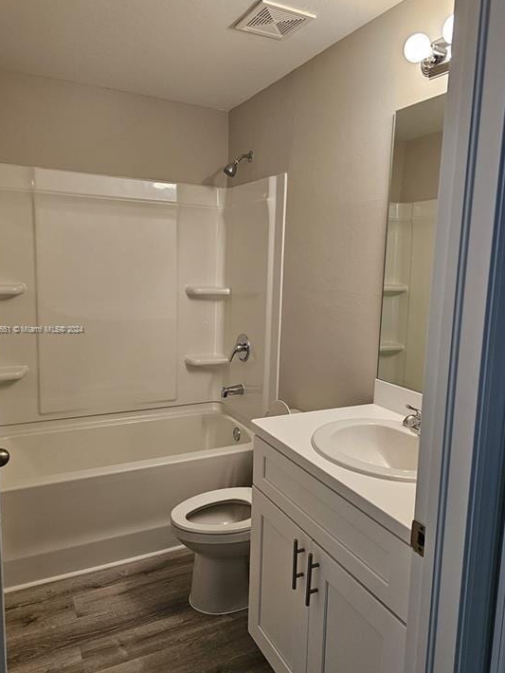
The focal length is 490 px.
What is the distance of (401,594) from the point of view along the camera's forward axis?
1088mm

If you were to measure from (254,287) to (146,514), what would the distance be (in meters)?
1.37

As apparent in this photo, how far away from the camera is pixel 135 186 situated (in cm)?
293

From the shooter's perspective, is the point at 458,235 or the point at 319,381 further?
the point at 319,381

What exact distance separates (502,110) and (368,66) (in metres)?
1.49

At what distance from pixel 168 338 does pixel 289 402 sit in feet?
3.24

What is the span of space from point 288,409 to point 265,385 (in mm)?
476

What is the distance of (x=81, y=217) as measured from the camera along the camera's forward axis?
2849mm

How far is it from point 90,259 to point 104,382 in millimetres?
764

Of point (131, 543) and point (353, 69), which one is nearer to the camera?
point (353, 69)

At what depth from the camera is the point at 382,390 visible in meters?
1.97

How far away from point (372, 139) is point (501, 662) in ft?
5.79

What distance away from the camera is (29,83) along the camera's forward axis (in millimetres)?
2681

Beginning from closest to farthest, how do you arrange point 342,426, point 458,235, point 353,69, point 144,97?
point 458,235, point 342,426, point 353,69, point 144,97

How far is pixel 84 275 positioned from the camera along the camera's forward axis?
114 inches

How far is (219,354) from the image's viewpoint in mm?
3357

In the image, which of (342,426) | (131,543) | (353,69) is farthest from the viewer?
(131,543)

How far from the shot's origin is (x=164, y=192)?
3031mm

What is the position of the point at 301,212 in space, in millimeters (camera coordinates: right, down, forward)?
(248, -625, 2459)

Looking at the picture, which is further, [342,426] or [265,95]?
[265,95]

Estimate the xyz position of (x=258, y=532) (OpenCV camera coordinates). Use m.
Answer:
(0.02, 0.70, 1.76)

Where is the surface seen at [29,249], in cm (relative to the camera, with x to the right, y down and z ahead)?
(-126, -49, 273)

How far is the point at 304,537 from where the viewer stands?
1.46 metres
